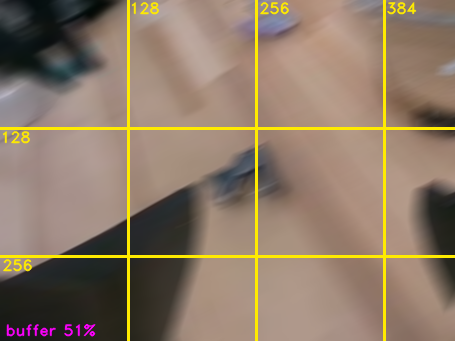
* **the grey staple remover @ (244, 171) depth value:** 0.306 m
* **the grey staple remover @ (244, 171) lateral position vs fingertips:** left 0.038 m
